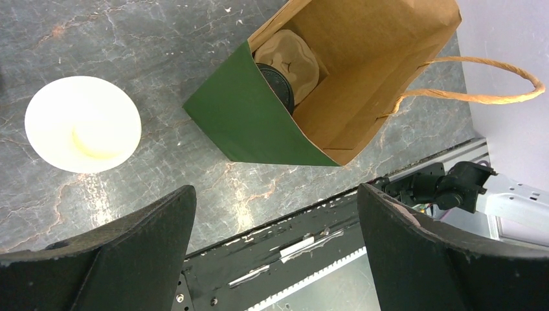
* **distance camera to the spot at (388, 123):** 596 millimetres
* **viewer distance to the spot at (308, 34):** 435 millimetres
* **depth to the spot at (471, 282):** 61 millimetres
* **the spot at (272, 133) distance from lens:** 247 millimetres
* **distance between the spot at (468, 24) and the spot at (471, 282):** 874 millimetres
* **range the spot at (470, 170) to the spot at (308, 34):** 382 millimetres
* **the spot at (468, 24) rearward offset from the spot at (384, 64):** 371 millimetres
